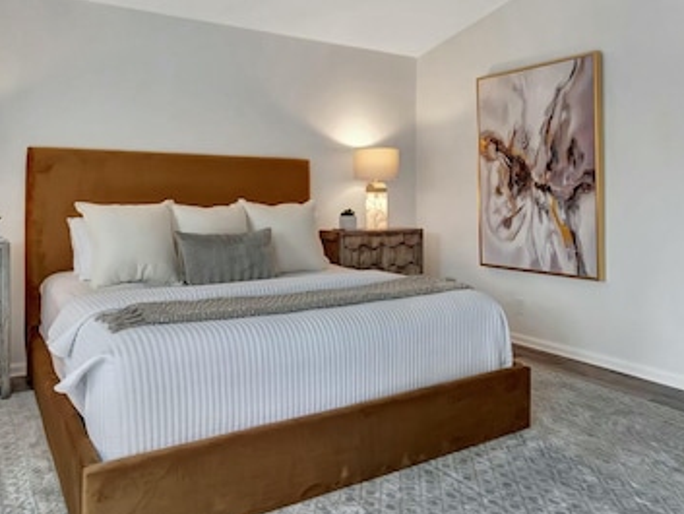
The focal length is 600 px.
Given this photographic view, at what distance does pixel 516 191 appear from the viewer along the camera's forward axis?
4.58m

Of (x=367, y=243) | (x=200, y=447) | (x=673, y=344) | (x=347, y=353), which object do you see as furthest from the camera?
(x=367, y=243)

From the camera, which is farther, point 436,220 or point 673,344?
point 436,220

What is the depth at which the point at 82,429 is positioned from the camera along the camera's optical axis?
7.02ft

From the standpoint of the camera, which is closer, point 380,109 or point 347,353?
point 347,353

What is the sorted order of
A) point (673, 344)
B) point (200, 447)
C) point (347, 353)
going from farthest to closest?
1. point (673, 344)
2. point (347, 353)
3. point (200, 447)

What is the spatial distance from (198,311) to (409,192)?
3558 millimetres

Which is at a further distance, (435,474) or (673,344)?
(673,344)

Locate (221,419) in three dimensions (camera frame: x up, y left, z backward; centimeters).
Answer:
(-57, 43, -219)

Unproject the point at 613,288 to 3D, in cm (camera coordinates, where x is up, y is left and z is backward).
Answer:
(-19, -180, -408)

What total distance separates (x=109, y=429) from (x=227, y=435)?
40 cm

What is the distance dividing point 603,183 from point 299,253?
6.81 feet

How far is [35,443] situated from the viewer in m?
2.87

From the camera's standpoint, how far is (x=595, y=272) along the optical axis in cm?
412

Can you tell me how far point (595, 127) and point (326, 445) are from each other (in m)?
2.85

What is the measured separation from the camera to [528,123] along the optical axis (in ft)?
14.5

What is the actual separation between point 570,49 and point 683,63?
0.79 meters

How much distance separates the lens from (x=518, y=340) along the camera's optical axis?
480 cm

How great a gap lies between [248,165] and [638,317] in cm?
290

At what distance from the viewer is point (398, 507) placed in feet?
7.74

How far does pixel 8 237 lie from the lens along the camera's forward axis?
377 centimetres

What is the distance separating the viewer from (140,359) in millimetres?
2042

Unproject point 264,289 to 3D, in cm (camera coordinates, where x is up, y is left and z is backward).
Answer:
(-16, 40, -309)
